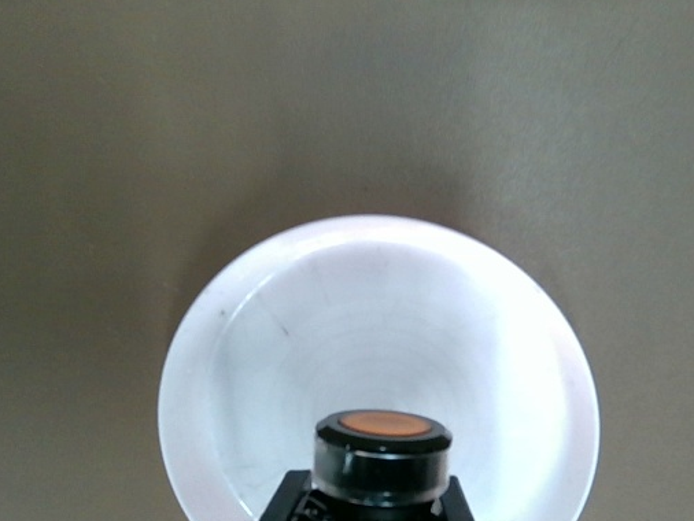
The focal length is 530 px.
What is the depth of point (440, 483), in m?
0.136
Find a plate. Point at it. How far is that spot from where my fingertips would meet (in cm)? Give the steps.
Where the fingertips would meet: at (377, 505), depth ≈ 16.4 cm
Plate: at (388, 313), depth ≈ 22.0 cm
Ahead = object depth - fingertip depth = 22.0 - 16.4 = 5.6 cm
Right of the fingertips ≈ 0.1 cm
Down from the fingertips ≈ -5.9 cm
Distance = sqrt(ahead^2 + right^2 + down^2) = sqrt(5.6^2 + 0.1^2 + (-5.9)^2) = 8.1 cm
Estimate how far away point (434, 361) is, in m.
0.225
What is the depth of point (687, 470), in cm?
23.8
